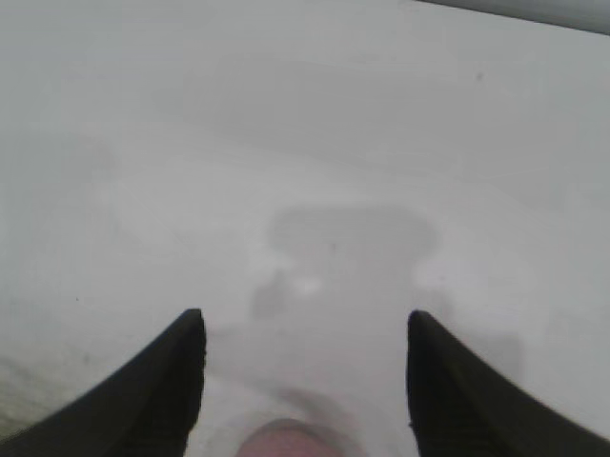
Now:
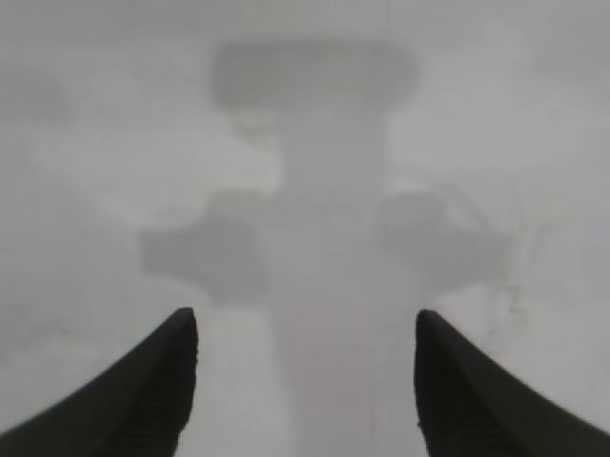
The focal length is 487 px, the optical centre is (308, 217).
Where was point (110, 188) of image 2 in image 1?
hidden
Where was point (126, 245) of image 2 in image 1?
hidden
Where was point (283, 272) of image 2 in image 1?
out of view
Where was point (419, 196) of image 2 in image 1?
out of view
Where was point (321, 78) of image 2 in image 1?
out of view
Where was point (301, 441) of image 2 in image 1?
out of view
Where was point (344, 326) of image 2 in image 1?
out of view
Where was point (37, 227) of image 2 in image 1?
[355, 364]
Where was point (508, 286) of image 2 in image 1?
out of view
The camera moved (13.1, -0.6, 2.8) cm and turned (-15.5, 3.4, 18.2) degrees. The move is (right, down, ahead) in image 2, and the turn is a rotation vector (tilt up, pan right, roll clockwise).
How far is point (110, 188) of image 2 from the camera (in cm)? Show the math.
In image 1: hidden, so can't triangulate
Depth by eye ≈ 20.0 cm
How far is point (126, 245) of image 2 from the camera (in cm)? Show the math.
In image 1: hidden, so can't triangulate
Depth by eye ≈ 20.6 cm
